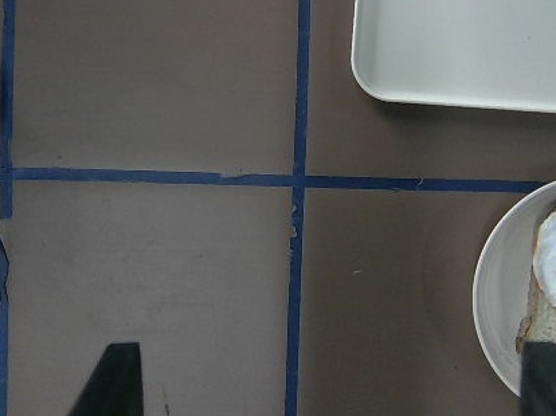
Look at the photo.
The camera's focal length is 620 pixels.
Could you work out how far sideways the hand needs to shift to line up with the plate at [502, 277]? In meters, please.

From here, 0.17 meters right.

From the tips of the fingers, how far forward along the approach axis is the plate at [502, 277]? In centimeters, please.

Something like 34 centimeters.

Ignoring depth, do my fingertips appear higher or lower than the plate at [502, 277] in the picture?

In the picture, the fingertips appear lower than the plate at [502, 277].

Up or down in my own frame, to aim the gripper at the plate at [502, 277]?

Move down.

